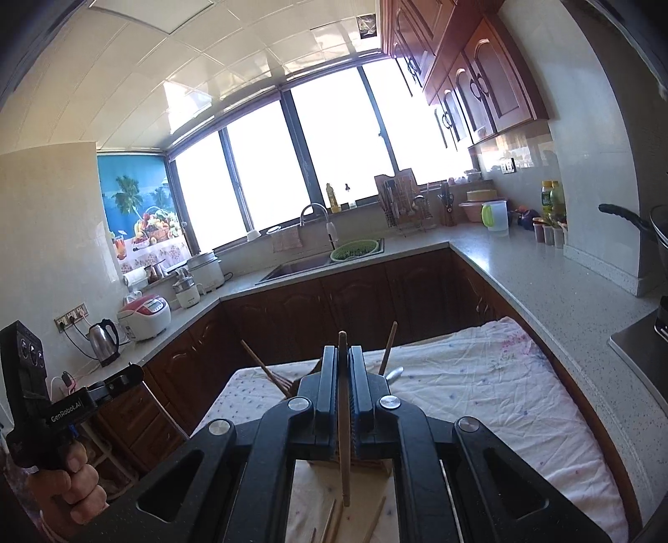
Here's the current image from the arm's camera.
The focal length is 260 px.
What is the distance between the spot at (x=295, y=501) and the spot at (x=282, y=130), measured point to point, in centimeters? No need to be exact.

227 cm.

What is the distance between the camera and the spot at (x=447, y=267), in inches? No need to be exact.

49 in.

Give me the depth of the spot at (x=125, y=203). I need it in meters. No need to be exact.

1.46 m.

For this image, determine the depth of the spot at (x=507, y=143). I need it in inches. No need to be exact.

43 in.

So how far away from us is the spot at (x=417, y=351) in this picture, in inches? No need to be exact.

22 in.

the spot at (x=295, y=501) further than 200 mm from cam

Yes.

